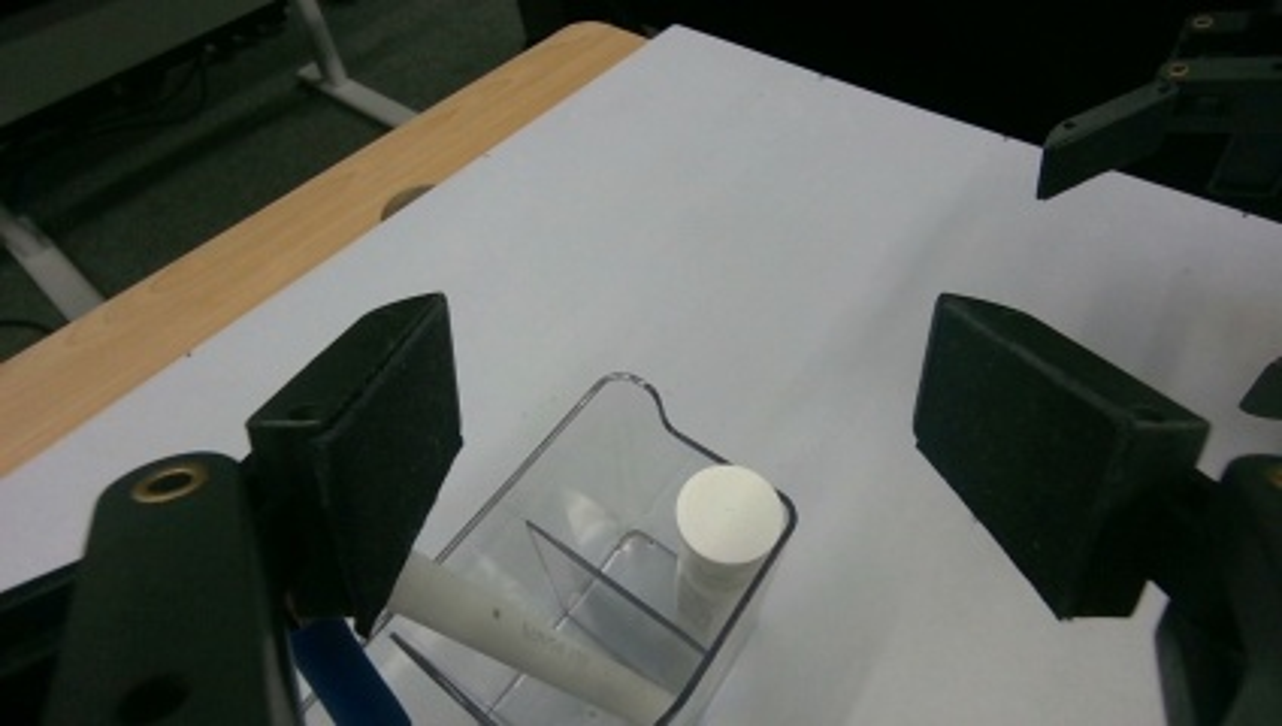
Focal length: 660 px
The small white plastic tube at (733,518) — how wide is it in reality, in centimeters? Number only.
2.2
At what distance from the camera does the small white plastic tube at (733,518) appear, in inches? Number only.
6.5
